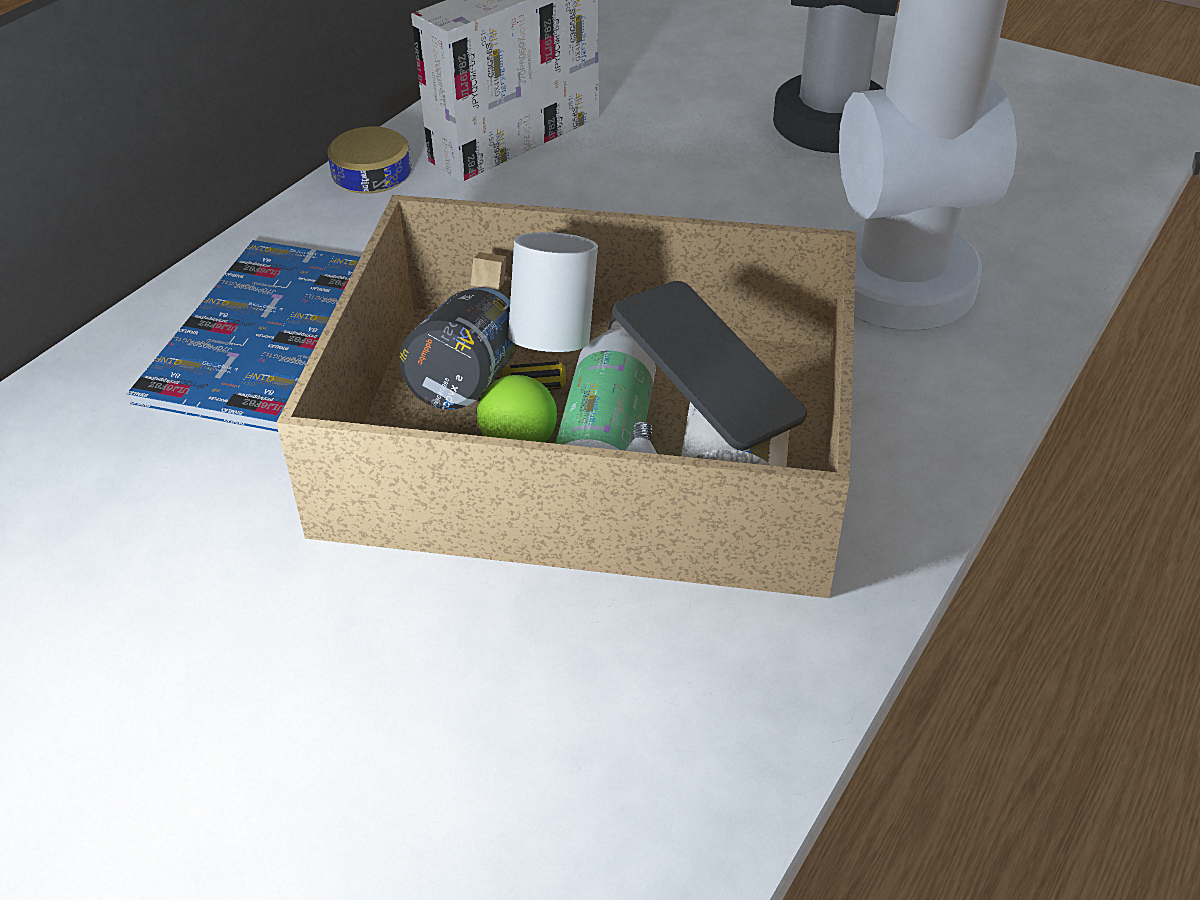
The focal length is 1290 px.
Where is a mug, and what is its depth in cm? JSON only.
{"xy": [552, 291], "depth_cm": 100.8}
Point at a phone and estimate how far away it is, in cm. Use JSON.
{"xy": [710, 364], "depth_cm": 97.5}
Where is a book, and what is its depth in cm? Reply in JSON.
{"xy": [248, 337], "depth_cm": 115.4}
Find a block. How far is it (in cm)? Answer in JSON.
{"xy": [488, 270], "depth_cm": 109.2}
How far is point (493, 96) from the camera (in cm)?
133.0
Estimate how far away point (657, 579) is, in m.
0.958
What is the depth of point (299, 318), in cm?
117.4
